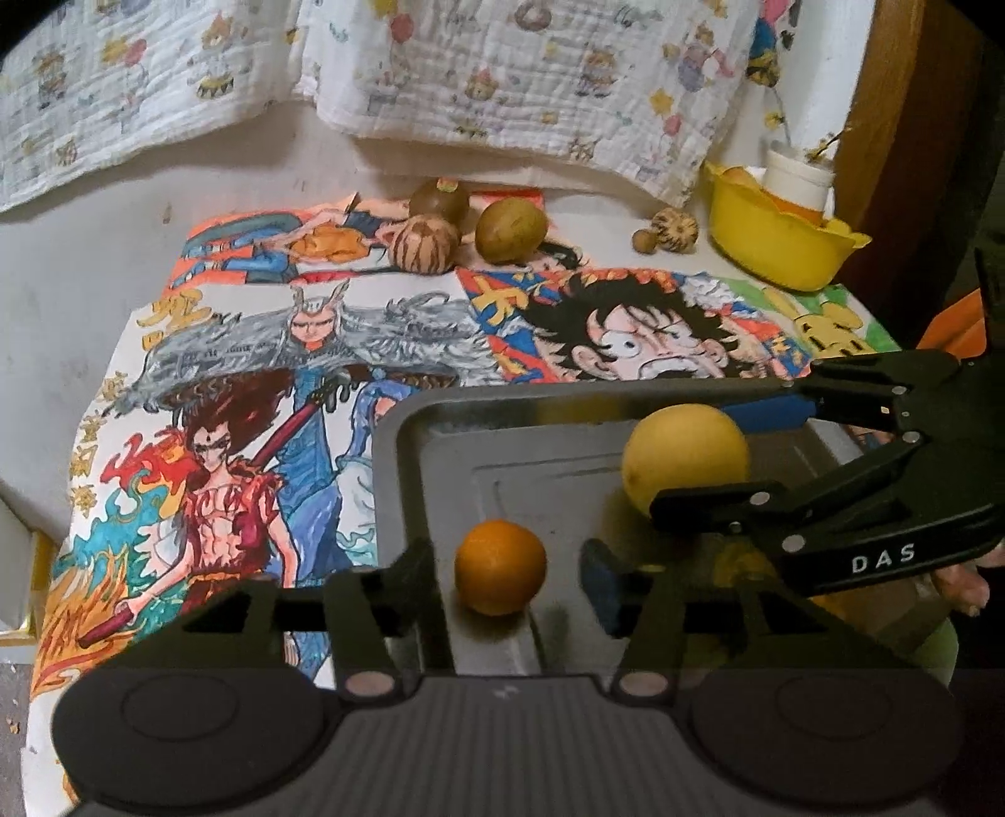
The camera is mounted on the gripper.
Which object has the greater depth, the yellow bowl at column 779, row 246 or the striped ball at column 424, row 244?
yellow bowl
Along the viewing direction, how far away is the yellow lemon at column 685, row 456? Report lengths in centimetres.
17.8
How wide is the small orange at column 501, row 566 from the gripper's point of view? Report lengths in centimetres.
3.3
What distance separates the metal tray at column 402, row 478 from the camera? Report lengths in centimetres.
19.6
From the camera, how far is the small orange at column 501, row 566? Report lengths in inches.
6.0
